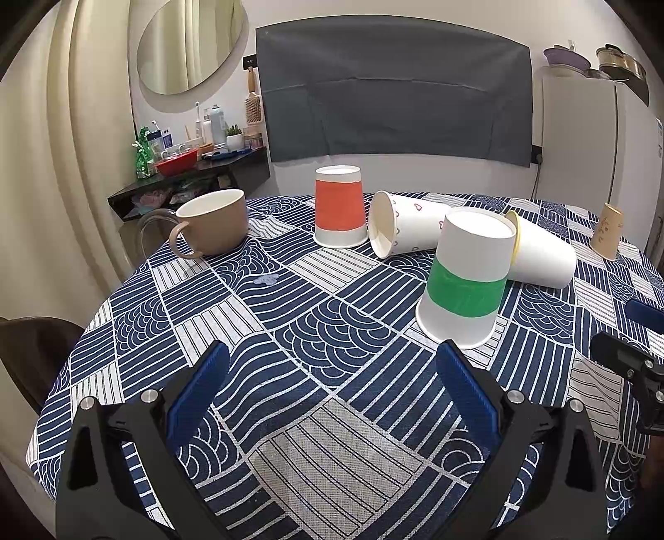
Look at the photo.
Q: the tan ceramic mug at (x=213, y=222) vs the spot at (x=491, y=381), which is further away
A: The tan ceramic mug at (x=213, y=222), by depth.
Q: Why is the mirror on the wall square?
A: It isn't square; it's round.
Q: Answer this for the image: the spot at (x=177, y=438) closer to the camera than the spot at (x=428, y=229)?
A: Yes.
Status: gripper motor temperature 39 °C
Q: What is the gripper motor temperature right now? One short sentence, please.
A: The gripper motor temperature is 39 °C.
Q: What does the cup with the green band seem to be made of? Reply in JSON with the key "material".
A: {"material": "paper"}
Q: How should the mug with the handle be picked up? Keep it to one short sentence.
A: Grip it gently by the handle or around its body, keeping it upright.
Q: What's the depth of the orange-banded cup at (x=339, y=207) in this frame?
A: Its depth is about 29.0 centimetres.
